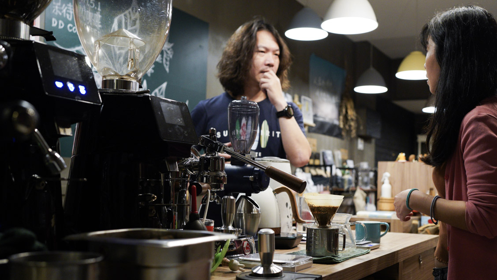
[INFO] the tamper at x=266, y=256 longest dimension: 0.3 ft
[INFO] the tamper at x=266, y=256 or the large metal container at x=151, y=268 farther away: The tamper
